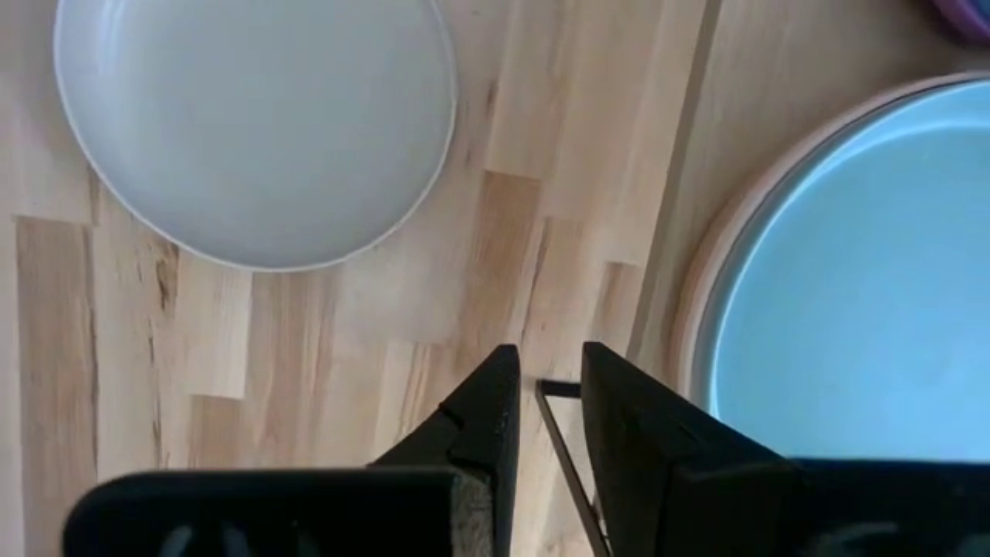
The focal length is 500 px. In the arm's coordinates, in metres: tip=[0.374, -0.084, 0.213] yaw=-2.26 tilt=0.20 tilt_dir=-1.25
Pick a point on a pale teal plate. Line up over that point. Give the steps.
Pale teal plate: pixel (851, 263)
Going straight down, the gripper lands at: (485, 244)
Offset right in the picture ≈ 0.120 m
Offset up in the picture ≈ 0.011 m (measured parallel to the ground, though from here the point appears below the landing spot)
Picture right, in the arm's axes = (cos(yaw), sin(yaw)) = (cos(-2.26), sin(-2.26)) = (-0.636, -0.772)
Picture up, in the arm's axes = (-sin(yaw), cos(yaw)) = (0.772, -0.636)
Move = offset right × picture right + offset up × picture up = 0.120 × (-0.636, -0.772) + 0.011 × (0.772, -0.636) = (-0.068, -0.100) m
New position = tip + move = (0.374, -0.084) + (-0.068, -0.100) = (0.306, -0.184) m
Length of the move = √((-0.068)² + (-0.100)²) = 0.121 m
Already lined up (within 0.02 m)? 0.121 ≥ 0.02, so no
